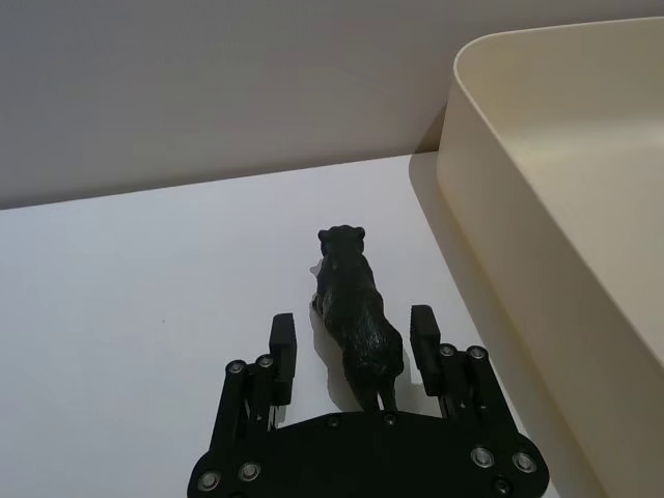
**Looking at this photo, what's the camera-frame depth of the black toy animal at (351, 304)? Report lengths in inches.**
6.7 inches

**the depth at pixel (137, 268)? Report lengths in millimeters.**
206 millimeters

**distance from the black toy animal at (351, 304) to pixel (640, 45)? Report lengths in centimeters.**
23.2 centimeters

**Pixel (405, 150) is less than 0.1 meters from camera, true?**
No

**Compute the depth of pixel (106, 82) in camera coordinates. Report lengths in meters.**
0.188 meters

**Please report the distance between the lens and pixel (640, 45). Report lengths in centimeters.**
23.5 centimeters

